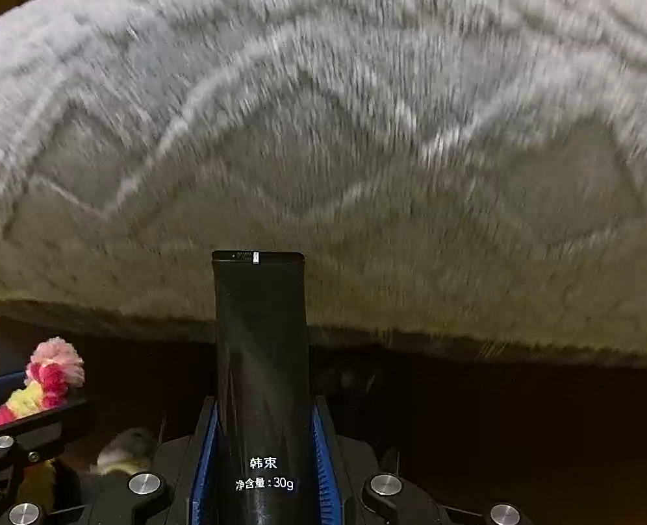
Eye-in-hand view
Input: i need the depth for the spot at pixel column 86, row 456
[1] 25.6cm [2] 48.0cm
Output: [2] 48.0cm
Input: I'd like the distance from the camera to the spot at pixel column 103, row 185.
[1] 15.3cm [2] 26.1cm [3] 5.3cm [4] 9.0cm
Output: [1] 15.3cm
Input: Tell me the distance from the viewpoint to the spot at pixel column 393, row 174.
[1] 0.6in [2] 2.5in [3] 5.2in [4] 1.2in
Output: [3] 5.2in
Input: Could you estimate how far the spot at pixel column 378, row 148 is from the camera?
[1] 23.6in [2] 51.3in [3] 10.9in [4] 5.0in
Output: [4] 5.0in
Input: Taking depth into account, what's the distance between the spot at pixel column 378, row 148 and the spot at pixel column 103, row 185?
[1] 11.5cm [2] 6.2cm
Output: [1] 11.5cm
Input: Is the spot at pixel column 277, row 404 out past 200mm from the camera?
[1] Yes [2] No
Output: [2] No
